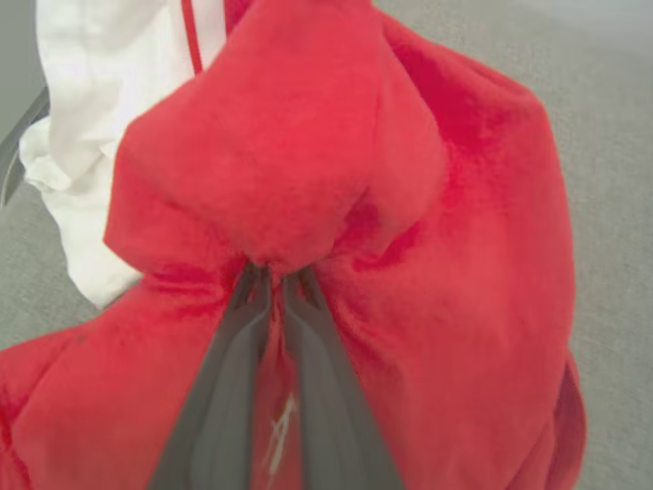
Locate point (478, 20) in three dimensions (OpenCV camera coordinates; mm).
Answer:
(105, -155, 232)

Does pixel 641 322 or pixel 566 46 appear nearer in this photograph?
pixel 641 322

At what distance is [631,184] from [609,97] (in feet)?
0.220

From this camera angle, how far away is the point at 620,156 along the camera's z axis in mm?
209

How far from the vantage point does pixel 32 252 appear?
0.479 feet

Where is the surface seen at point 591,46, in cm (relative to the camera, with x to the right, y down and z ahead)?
(19.2, -14.4, 24.7)

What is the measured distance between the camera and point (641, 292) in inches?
7.17

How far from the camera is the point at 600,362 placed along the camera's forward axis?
0.548 feet

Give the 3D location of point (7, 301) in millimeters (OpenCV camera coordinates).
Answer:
(-151, 27, 139)

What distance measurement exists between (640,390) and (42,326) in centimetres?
28.0

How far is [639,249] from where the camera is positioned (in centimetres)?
19.0

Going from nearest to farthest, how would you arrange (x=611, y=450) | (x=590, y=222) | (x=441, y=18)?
1. (x=611, y=450)
2. (x=590, y=222)
3. (x=441, y=18)

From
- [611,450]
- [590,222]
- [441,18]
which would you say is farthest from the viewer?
[441,18]

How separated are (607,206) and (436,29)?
0.487ft

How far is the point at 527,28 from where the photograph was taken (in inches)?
9.43

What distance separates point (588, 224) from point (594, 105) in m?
0.090

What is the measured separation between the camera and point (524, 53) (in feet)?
0.747

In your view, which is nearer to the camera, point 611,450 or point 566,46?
point 611,450

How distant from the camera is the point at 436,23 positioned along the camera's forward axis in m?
0.224

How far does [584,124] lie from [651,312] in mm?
114

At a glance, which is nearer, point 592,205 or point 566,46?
point 592,205

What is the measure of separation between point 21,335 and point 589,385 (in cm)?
26.1

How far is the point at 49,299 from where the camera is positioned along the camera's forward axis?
5.55 inches
